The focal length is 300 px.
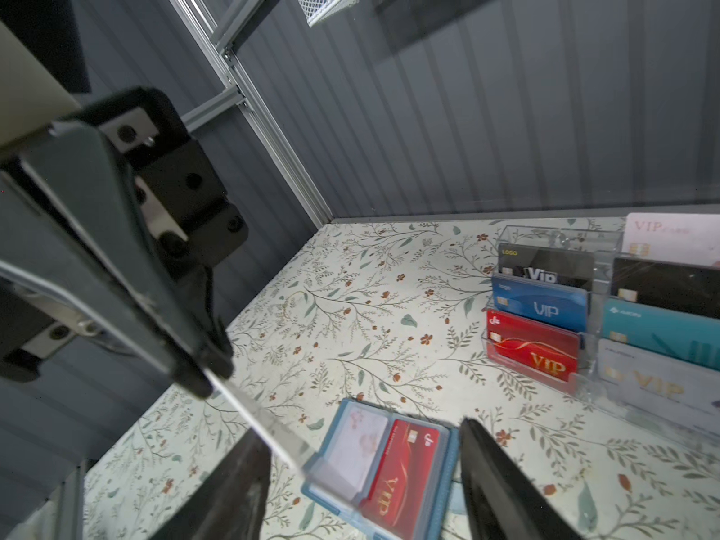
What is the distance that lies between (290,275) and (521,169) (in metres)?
0.539

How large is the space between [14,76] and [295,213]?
0.795 meters

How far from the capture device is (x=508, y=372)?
315 millimetres

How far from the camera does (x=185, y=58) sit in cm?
66.6

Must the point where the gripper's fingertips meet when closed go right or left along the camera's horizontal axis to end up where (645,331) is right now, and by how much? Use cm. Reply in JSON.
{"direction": "right", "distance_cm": 21.3}

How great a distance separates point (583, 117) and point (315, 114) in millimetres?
508

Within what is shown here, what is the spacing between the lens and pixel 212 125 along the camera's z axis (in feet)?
2.350

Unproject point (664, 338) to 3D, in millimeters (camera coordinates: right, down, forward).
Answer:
(221, 46, 214)

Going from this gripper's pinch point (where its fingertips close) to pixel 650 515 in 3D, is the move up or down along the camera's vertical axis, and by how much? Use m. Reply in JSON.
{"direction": "down", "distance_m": 0.105}

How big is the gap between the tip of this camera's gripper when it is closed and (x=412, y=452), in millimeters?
236

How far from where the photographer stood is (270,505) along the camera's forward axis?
352mm

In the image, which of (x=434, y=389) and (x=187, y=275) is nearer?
(x=187, y=275)

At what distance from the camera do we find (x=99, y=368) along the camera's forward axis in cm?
63.3

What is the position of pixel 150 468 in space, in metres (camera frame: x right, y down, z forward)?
(-0.337, 0.299, 0.503)

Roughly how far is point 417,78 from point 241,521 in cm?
53.6

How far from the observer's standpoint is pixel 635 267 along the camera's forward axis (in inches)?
8.94

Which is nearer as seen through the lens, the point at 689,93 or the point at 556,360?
the point at 556,360

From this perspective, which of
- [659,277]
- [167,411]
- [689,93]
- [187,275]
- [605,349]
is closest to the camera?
[187,275]

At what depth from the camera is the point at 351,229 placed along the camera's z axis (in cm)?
76.0

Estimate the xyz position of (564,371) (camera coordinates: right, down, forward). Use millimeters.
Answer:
(184, 86, 270)

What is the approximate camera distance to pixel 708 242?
204 millimetres

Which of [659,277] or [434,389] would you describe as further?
[434,389]

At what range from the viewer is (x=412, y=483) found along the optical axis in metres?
0.275

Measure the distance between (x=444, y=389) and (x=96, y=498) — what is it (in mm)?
604

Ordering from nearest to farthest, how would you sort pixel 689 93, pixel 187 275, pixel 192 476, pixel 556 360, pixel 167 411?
1. pixel 187 275
2. pixel 556 360
3. pixel 689 93
4. pixel 192 476
5. pixel 167 411

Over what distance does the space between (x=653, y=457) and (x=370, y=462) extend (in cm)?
23.2

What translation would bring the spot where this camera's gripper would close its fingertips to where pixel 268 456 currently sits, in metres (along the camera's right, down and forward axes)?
(-0.027, 0.001, -0.007)
